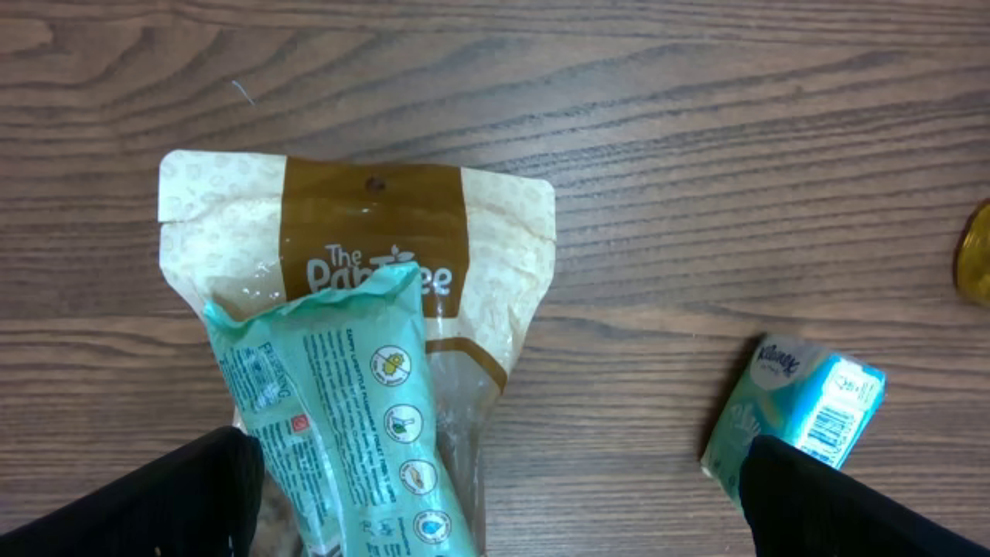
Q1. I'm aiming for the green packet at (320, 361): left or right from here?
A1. Left

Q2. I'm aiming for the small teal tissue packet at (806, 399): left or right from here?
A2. Right

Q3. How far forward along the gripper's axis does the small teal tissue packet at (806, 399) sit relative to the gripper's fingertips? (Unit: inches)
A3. Roughly 3.3 in

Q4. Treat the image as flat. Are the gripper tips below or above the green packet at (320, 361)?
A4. Below

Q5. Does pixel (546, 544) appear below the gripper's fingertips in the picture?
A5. Yes

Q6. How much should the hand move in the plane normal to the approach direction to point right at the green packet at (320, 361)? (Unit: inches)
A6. Left by 2.2 in, down by 0.8 in

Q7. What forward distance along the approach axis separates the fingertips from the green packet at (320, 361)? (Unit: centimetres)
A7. Roughly 6.1 cm

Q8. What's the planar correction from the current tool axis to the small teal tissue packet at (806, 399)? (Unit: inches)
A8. Right by 4.8 in, down by 2.2 in

